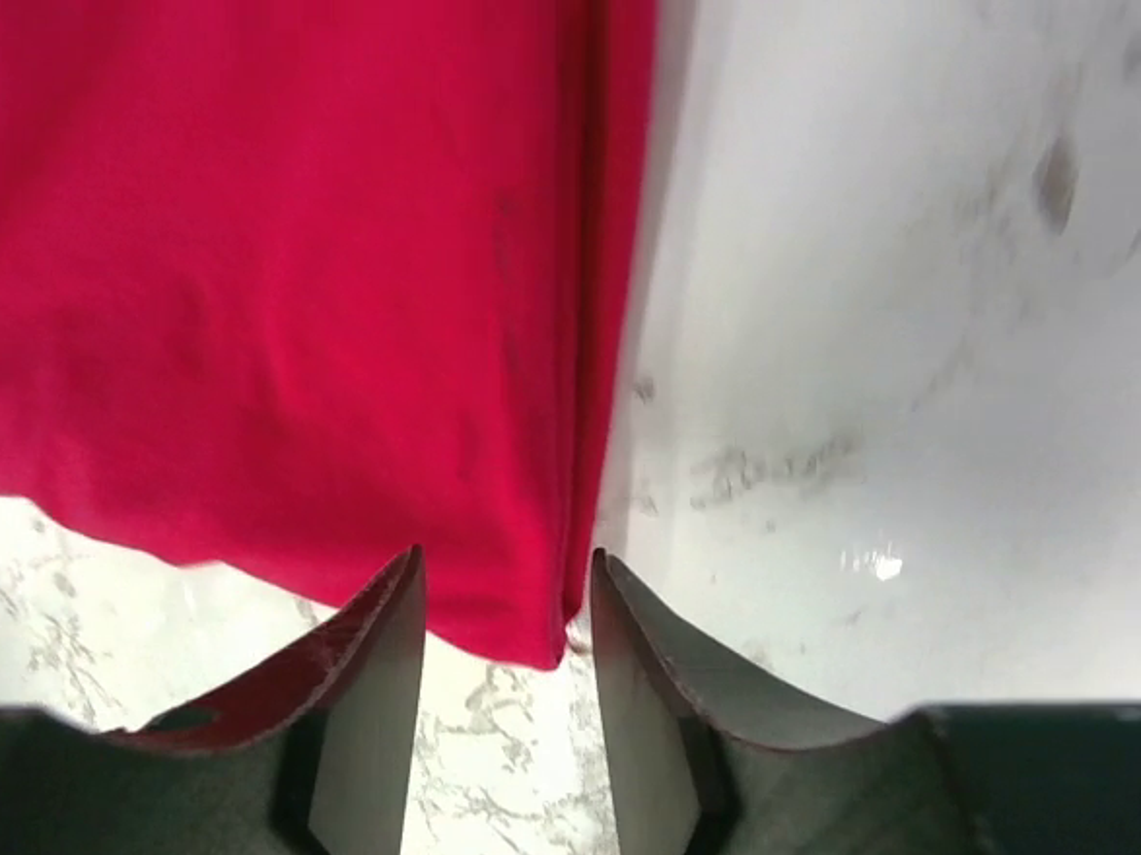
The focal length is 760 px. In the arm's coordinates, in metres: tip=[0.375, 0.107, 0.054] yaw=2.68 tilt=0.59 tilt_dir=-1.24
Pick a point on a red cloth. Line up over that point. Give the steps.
Red cloth: pixel (261, 273)
Going straight down, the gripper lands at: (564, 504)
Offset right in the picture ≈ -0.077 m
Offset up in the picture ≈ 0.047 m
Picture right, in the arm's axes = (cos(yaw), sin(yaw)) = (cos(2.68), sin(2.68)) = (-0.895, 0.445)
Picture up, in the arm's axes = (-sin(yaw), cos(yaw)) = (-0.445, -0.895)
Move = offset right * picture right + offset up * picture up = -0.077 * (-0.895, 0.445) + 0.047 * (-0.445, -0.895) = (0.048, -0.076) m
New position = tip + move = (0.375, 0.107) + (0.048, -0.076) = (0.423, 0.031) m
Length of the move = sqrt(0.048^2 + (-0.076)^2) = 0.090 m
Lined up before the move (within 0.02 m)? 0.090 >= 0.02, so no
